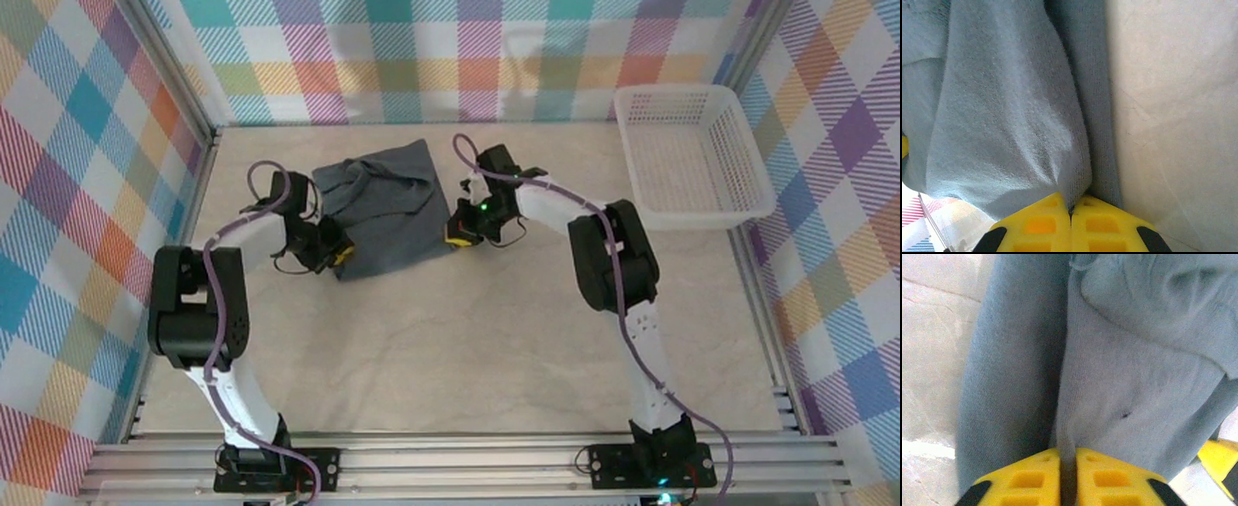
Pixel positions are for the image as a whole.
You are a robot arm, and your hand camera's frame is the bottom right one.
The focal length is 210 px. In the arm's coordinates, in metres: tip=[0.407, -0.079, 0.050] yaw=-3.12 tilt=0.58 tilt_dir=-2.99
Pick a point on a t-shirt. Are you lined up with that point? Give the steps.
T-shirt: at (1122, 385)
Spot straight below the gripper: (1050, 438)
Error right in the image ≈ 0.045 m
Error up in the image ≈ 0.021 m
Image right, in the arm's axes = (cos(yaw), sin(yaw)) = (cos(-3.12), sin(-3.12)) = (-1.000, -0.022)
Image up, in the arm's axes = (-sin(yaw), cos(yaw)) = (0.022, -1.000)
Move = error right × image right + error up × image up = 0.045 × (-1.000, -0.022) + 0.021 × (0.022, -1.000) = (-0.045, -0.022) m
Goal = tip + move = (0.407, -0.079) + (-0.045, -0.022) = (0.362, -0.101) m
Length of the move = √((-0.045)² + (-0.022)²) = 0.050 m
Lined up (within 0.02 m)? 0.050 ≥ 0.02, so no
